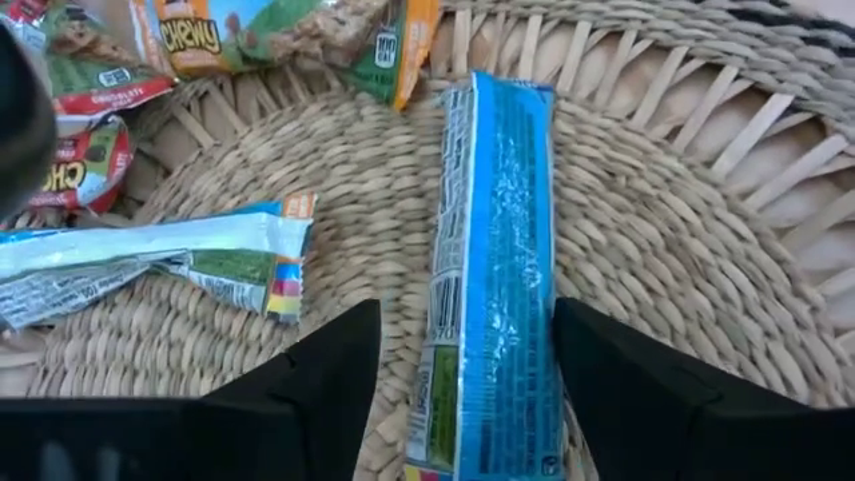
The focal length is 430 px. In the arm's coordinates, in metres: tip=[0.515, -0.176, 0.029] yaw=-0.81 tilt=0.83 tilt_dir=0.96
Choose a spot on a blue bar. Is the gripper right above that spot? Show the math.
Blue bar: at (492, 267)
Where the gripper would land: (471, 320)
Gap right in the image ≈ 0.007 m
Gap up in the image ≈ 0.011 m
Image right, in the arm's axes = (cos(yaw), sin(yaw)) = (cos(-0.81), sin(-0.81)) = (0.689, -0.724)
Image up, in the arm's axes = (-sin(yaw), cos(yaw)) = (0.724, 0.689)
Move = gap right × image right + gap up × image up = 0.007 × (0.689, -0.724) + 0.011 × (0.724, 0.689) = (0.013, 0.003) m
Goal = tip + move = (0.515, -0.176) + (0.013, 0.003) = (0.528, -0.173) m
Length of the move = √(0.013² + 0.003²) = 0.013 m
Lined up (within 0.02 m)? 0.013 < 0.02, so yes
